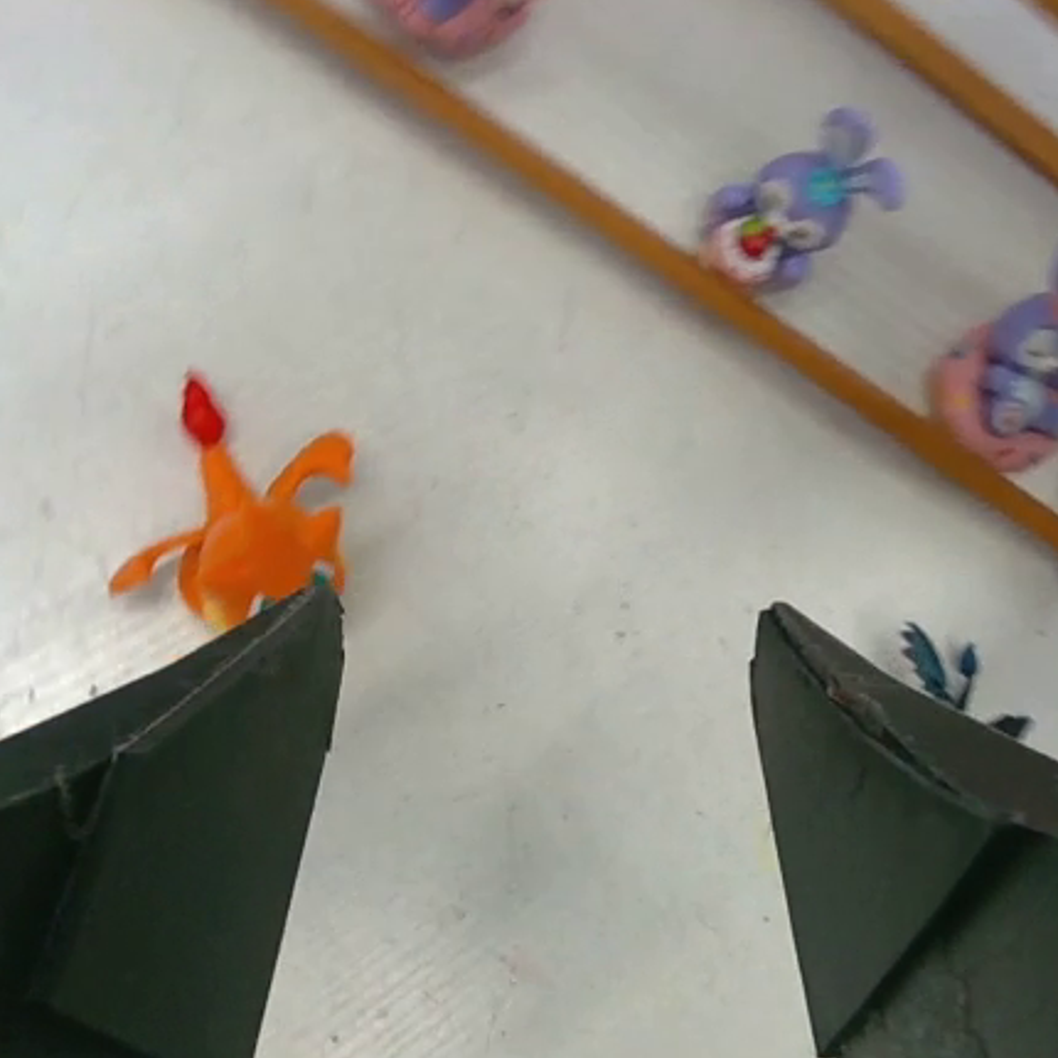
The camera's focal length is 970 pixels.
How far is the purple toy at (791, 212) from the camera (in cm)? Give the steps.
Real size ≈ 6.5 cm
Endpoints: (714, 267), (867, 160)
Size in the image = √((867 - 714)² + (267 - 160)²) = 187 px
Distance = focal length × real size / size in the image = 970 × 6.5 / 187 = 33.7 cm
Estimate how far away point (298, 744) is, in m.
0.132
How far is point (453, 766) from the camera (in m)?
0.303
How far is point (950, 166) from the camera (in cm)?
43.2
